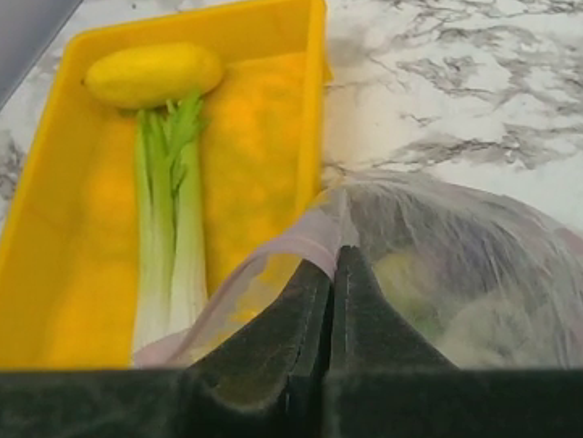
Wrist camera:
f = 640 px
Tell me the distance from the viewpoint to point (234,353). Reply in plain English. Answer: About 89 mm.
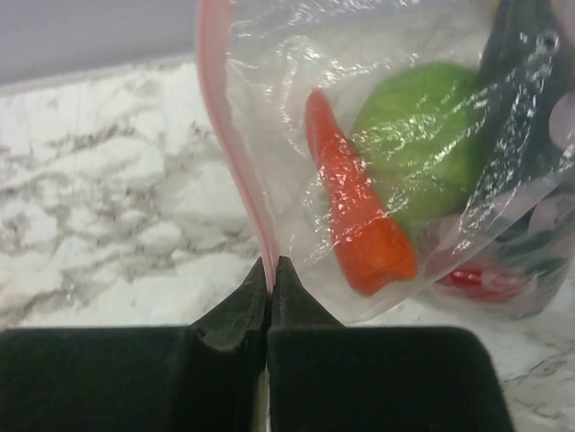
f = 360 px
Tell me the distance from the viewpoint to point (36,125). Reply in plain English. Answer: About 392 mm.
